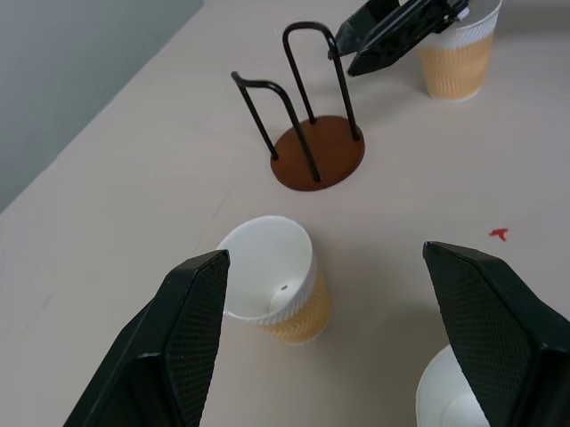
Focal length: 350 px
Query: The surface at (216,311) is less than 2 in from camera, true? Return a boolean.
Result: false
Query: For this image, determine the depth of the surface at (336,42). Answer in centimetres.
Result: From the lens, the surface at (336,42) is about 28.9 cm away.
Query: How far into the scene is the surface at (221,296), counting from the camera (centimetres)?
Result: Measured from the camera, the surface at (221,296) is 9.7 cm away.
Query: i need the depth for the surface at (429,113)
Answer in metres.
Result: From the viewpoint of this photo, the surface at (429,113) is 0.344 m away.
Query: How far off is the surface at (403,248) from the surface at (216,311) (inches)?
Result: The vector from the surface at (216,311) to the surface at (403,248) has a length of 8.5 in.
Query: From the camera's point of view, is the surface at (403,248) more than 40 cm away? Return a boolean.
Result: false
